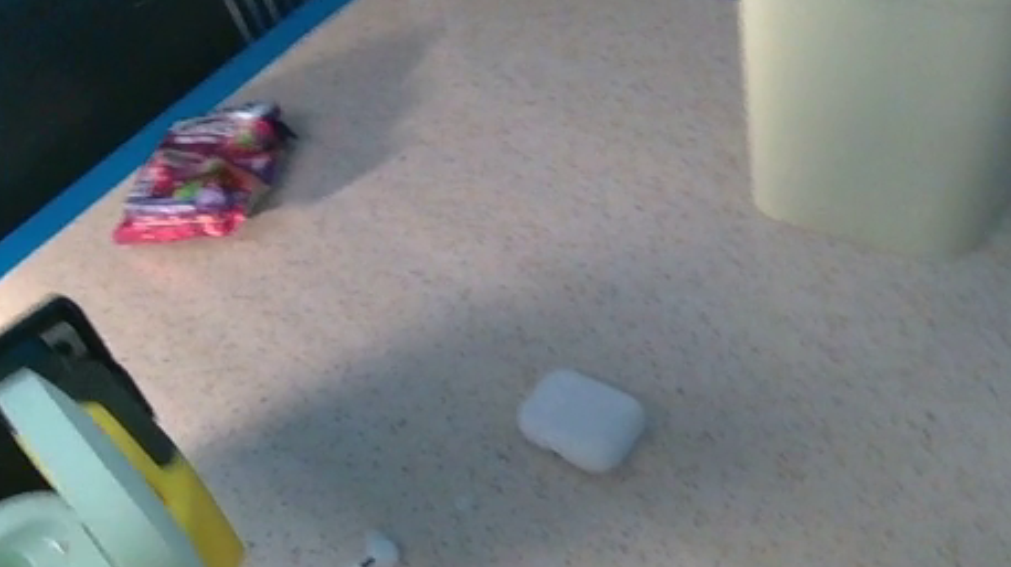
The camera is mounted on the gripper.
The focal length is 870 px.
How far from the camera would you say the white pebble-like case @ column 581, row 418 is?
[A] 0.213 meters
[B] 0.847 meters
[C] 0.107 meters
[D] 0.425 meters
[D]
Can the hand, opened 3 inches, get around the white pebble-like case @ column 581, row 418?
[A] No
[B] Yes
[B]
